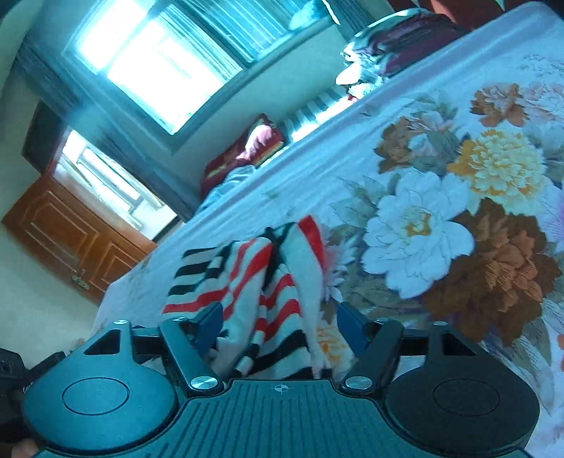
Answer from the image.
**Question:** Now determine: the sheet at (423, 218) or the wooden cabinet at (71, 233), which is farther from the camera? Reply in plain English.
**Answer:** The wooden cabinet is deeper.

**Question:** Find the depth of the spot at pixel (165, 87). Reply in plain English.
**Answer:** Roughly 1.69 m.

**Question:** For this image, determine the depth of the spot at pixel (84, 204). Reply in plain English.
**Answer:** Roughly 2.17 m from the viewpoint.

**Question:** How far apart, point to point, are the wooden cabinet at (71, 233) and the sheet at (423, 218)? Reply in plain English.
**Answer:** Roughly 2.77 m.

